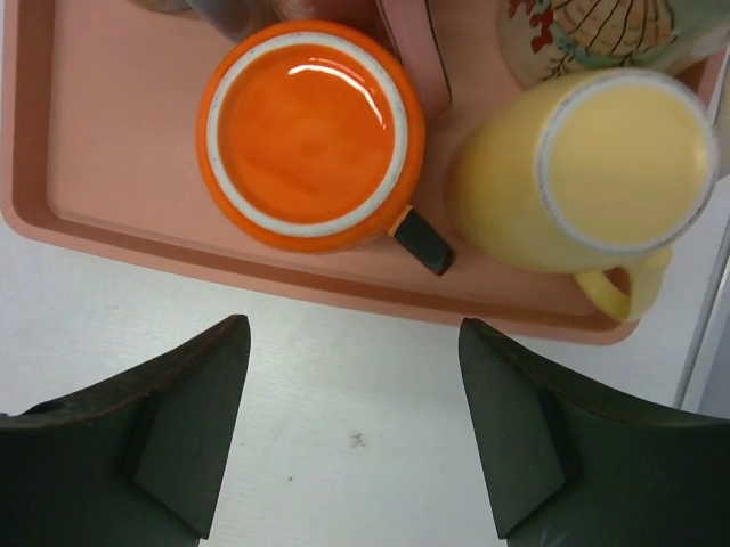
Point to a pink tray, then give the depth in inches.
<104, 171>, 9.7 inches
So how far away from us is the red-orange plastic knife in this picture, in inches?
Not in view
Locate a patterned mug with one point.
<616, 27>
